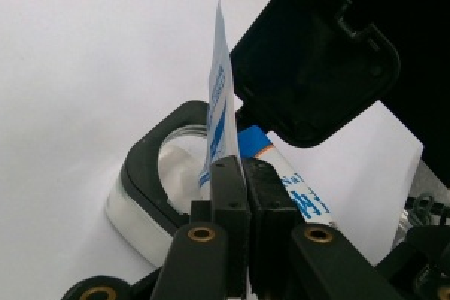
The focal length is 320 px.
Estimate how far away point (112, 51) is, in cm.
27.9
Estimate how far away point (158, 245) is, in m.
0.20
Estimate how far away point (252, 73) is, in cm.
18.5
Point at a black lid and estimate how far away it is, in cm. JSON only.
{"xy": [315, 67], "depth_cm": 16.7}
